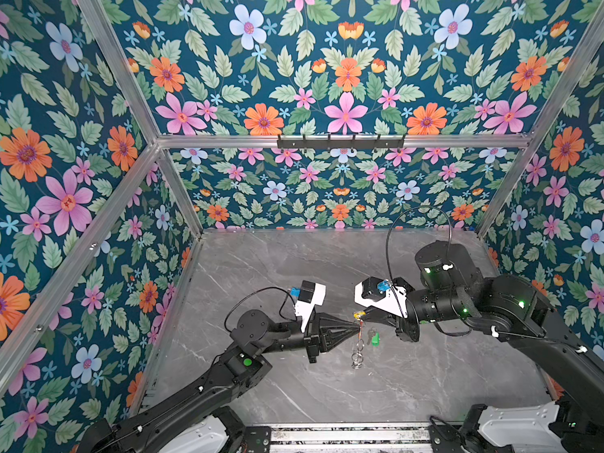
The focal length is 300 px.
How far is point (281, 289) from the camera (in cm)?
52.0
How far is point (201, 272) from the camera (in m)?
1.10
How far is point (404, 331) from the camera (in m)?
0.48
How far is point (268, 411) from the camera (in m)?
0.81
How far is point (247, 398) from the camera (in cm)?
83.0
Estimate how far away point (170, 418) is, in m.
0.46
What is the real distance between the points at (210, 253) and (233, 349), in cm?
69.1
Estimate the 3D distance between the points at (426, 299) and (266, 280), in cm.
71.0
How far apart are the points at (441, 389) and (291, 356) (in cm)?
44.2
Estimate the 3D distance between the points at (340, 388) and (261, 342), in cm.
42.0
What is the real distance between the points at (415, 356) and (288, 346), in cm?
49.4
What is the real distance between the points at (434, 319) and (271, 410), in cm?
55.6
